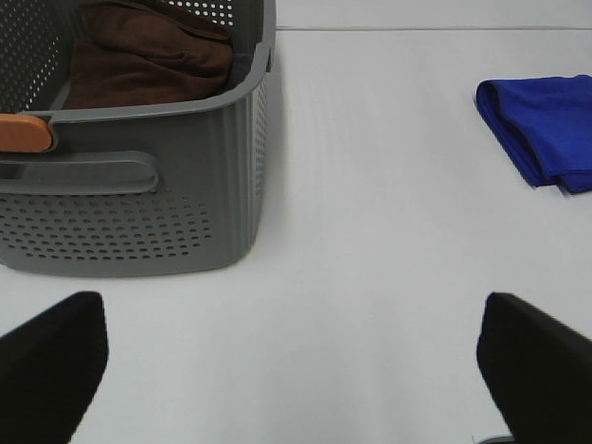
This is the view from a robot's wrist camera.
[request] quick q: the spot at pixel (x=537, y=267) under 680mm from the cam? Return a boolean.
[reply] true
[request] distance from camera to the spot at pixel (x=210, y=276)? Tell me briefly.
[reply] Close to 411mm.
[request] Tell me if the spot at pixel (x=70, y=74) is nearer to the camera than 1000mm. Return a boolean.
[reply] true
[request] How much further away from here is the spot at pixel (x=418, y=126) than the spot at pixel (x=320, y=252)? Tell me briefly.
[reply] 112mm behind.
[request] What is the distance between the camera and the spot at pixel (x=72, y=81)? Tell me briefly.
[reply] 557mm.
